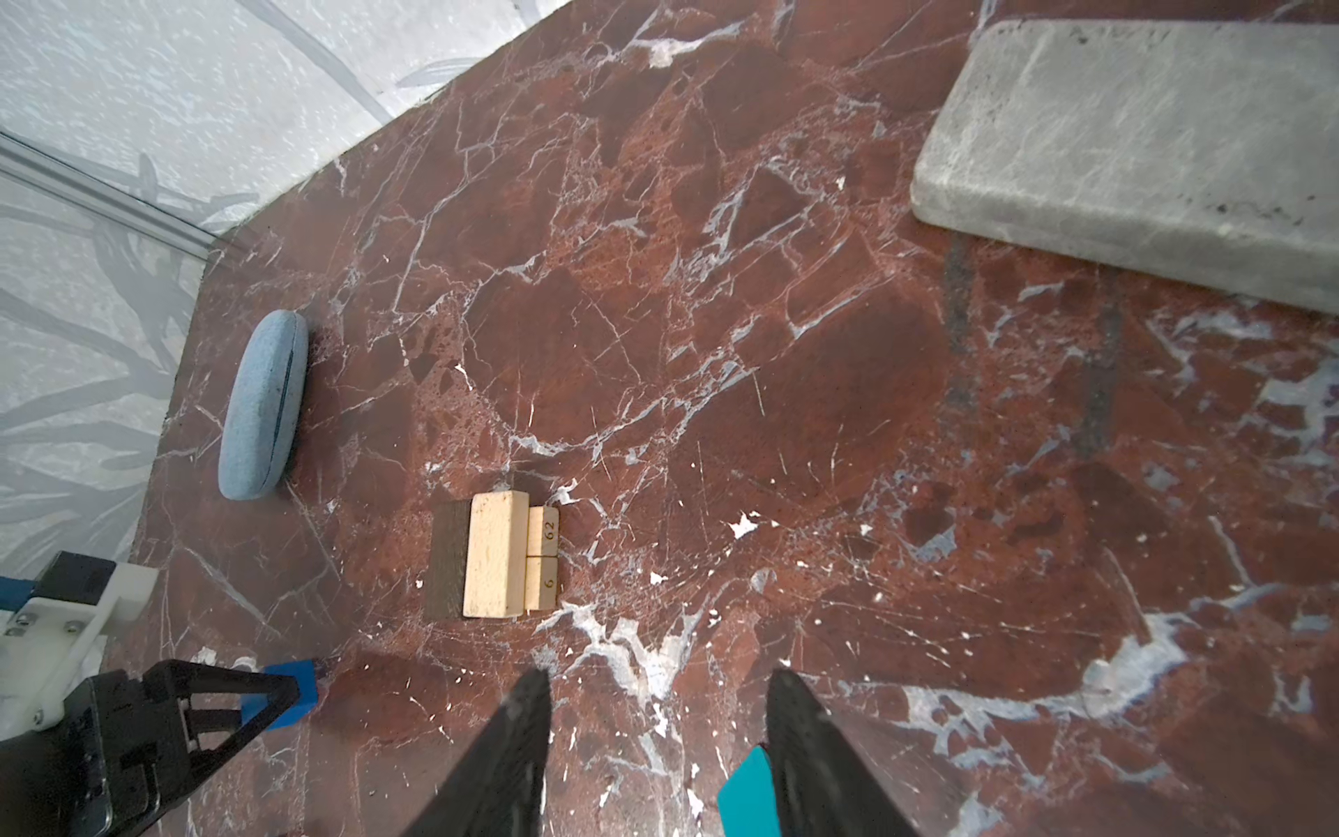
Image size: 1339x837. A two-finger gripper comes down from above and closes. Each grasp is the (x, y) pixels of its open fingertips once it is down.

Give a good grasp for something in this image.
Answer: [[492, 639], [510, 478]]

